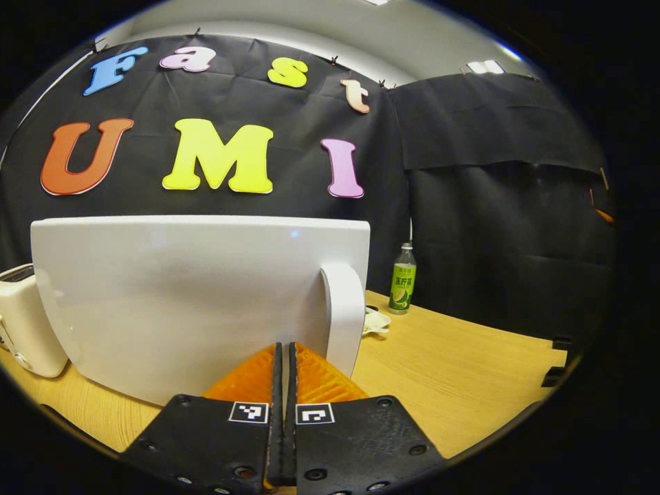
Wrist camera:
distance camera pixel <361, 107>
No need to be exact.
87 cm
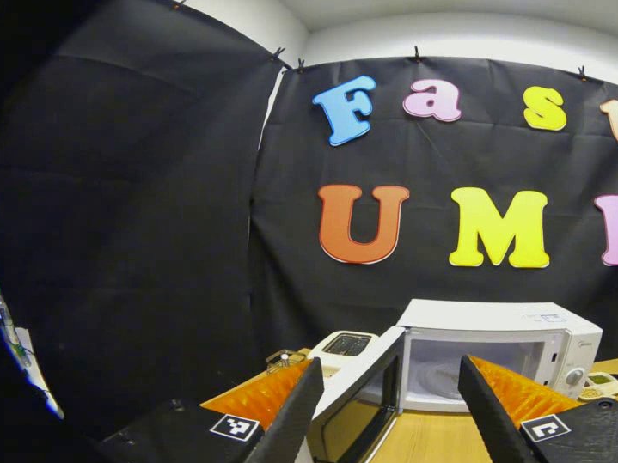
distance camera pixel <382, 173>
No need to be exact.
88 cm
